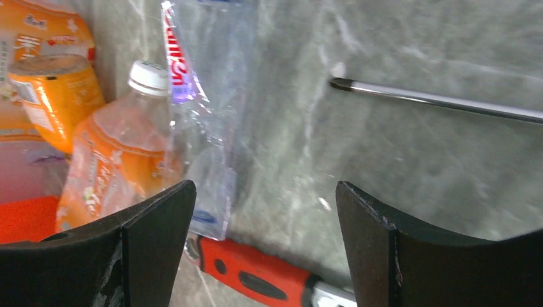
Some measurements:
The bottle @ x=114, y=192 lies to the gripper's left.
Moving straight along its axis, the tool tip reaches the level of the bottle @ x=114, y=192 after 41 millimetres.
